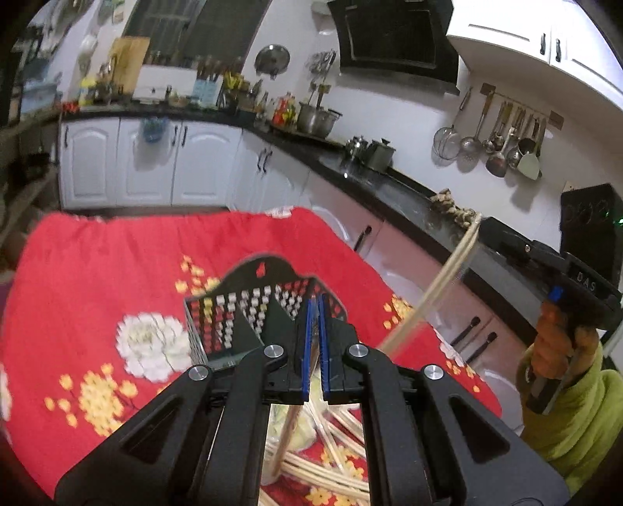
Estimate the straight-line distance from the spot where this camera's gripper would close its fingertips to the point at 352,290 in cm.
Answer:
39.1

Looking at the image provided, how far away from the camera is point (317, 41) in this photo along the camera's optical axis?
159.9cm

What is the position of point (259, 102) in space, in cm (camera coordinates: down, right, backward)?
(-122.1, -43.9, -172.5)

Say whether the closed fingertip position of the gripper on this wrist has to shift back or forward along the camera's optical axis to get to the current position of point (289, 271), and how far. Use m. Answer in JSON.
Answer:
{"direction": "forward", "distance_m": 0.155}

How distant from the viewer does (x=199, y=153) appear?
135.2 cm

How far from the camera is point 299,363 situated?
7.2cm

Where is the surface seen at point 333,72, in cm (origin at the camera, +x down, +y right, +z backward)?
(-138.6, 17.3, -151.9)

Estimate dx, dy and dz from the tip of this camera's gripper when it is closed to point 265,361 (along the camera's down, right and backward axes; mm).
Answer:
(2, -14, 61)

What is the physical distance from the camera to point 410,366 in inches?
14.78

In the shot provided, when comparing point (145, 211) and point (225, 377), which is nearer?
point (225, 377)

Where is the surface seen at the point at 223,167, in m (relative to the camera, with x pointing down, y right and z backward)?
(-0.552, -0.599, -1.503)

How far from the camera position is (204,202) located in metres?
1.593

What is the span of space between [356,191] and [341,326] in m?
0.652

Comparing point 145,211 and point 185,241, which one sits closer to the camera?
point 185,241

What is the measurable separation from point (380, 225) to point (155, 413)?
0.669m

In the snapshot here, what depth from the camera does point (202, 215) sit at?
1.801 feet

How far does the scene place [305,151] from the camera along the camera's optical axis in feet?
3.065

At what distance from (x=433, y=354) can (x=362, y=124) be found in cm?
137.5

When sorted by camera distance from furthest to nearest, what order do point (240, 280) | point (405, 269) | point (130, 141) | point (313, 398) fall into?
point (130, 141), point (405, 269), point (313, 398), point (240, 280)

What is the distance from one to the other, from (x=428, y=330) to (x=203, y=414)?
0.533 meters

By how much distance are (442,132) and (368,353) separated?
120.1cm

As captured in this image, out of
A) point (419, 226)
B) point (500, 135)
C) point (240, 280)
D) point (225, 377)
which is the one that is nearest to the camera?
point (225, 377)

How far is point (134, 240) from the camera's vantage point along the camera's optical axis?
1.289 feet

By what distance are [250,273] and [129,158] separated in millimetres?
1464

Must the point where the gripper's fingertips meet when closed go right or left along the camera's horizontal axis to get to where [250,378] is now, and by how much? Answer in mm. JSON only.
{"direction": "left", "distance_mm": 18}

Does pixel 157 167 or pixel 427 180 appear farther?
pixel 157 167

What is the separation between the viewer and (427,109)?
999 millimetres
